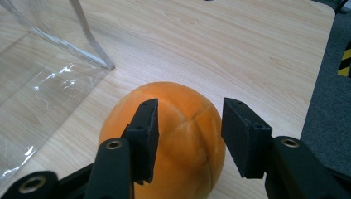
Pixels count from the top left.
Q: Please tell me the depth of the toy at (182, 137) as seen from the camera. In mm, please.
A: Roughly 109 mm from the viewpoint.
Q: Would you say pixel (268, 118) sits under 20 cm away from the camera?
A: no
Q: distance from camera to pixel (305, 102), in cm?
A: Approximately 27.3 cm.
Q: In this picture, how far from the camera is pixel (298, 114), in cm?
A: Estimated at 26.4 cm.
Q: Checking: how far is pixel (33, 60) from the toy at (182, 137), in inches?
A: Somewhere around 13.4 in.
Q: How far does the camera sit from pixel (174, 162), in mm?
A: It's 103 mm away.
